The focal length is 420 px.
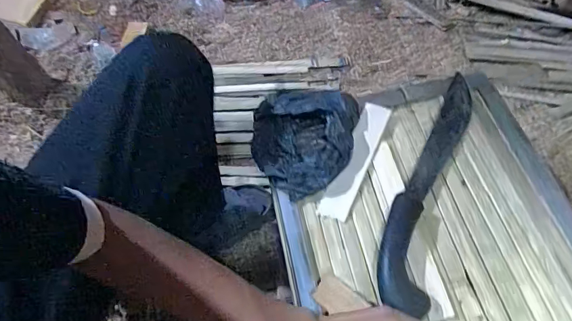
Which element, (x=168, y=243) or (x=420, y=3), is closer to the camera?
(x=168, y=243)

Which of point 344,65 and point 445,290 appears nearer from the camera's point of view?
point 445,290

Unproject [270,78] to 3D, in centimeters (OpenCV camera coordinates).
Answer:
(-4.0, -21.5, 111.4)

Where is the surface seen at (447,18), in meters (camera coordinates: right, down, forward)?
(0.480, -0.423, 1.240)

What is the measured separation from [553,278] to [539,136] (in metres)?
0.614

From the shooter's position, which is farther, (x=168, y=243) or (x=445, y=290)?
(x=445, y=290)

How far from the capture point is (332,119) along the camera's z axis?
557 mm

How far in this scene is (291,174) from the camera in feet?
1.760

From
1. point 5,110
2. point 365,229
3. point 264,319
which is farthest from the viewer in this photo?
point 5,110

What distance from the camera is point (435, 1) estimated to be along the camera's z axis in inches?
50.58

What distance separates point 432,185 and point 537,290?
0.532ft

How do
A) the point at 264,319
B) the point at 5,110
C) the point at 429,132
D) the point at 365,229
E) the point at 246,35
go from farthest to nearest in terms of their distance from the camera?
the point at 246,35
the point at 5,110
the point at 429,132
the point at 365,229
the point at 264,319

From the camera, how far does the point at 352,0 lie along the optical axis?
1.372 m

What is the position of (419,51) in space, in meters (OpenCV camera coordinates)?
(0.370, -0.302, 1.153)

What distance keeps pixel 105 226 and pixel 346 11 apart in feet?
3.816

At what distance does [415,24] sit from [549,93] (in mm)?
413

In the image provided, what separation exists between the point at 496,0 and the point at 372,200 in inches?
40.43

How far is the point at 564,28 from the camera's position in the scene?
3.862ft

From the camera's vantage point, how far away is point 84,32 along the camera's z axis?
127.0 centimetres

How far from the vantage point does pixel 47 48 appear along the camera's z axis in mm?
1222

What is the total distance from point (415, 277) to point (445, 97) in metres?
0.278

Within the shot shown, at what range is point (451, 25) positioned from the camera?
121.4 cm

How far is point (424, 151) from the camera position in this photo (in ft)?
1.785
